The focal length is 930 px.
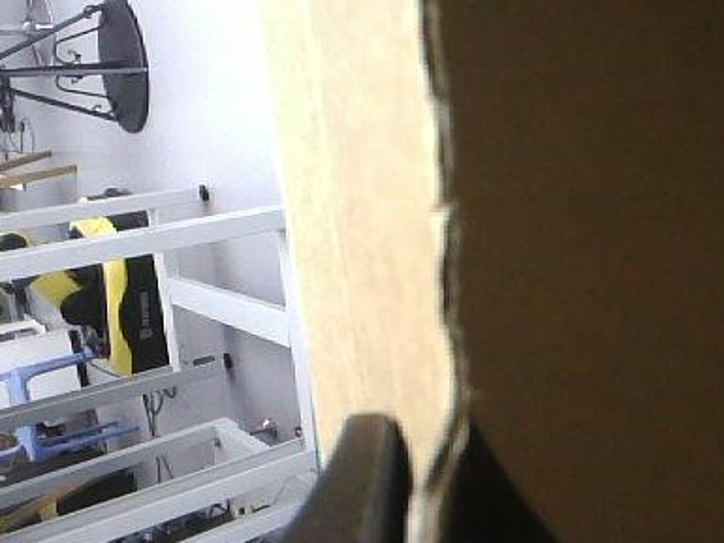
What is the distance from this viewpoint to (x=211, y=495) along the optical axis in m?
2.193

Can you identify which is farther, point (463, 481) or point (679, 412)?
point (679, 412)

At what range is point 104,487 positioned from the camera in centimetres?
339.0

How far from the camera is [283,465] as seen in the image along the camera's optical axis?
2.281 m

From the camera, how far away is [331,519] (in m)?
0.090

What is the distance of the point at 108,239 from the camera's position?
202.4 cm

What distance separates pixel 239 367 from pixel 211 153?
70.2cm

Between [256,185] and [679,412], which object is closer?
[679,412]

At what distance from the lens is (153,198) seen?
3.129 metres

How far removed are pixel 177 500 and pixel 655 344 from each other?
2075mm

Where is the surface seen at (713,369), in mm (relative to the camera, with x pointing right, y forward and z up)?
(78, 205, -22)

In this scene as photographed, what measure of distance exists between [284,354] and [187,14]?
1.136 meters

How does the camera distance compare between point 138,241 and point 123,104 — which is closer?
point 138,241

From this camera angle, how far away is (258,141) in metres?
2.691

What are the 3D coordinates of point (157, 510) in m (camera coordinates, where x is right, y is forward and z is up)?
(-0.454, 2.127, -0.531)

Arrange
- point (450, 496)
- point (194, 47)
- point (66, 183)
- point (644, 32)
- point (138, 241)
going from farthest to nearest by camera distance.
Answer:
point (66, 183) → point (194, 47) → point (138, 241) → point (644, 32) → point (450, 496)

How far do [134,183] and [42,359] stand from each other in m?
0.904

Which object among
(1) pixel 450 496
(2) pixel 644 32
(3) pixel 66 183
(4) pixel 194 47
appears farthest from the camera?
(3) pixel 66 183

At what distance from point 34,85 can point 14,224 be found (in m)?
1.489

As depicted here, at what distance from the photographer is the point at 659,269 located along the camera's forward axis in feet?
0.635

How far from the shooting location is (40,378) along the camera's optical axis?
3.979m

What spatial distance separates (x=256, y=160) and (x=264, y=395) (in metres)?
0.737

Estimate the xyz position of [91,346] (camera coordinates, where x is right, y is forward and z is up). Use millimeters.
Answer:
(-1076, 3795, -298)
